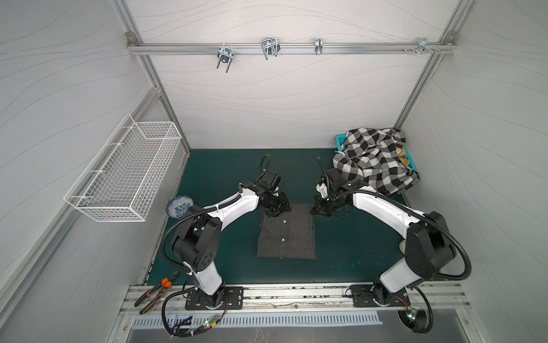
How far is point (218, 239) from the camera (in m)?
0.48
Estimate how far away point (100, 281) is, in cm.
65.0
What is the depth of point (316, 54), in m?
0.81
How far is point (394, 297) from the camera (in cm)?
69.3
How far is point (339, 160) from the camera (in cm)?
105.3
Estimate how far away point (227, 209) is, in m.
0.54
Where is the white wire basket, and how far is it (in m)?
(121, 182), 0.695 m
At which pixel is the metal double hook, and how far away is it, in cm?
(269, 46), 79.2 cm
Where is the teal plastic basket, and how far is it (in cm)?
(340, 139), 116.9 cm
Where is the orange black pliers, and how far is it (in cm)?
(167, 282), 76.8 cm
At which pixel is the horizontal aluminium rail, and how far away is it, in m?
(411, 47), 0.819 m
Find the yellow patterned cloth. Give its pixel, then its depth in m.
(401, 152), 1.080 m
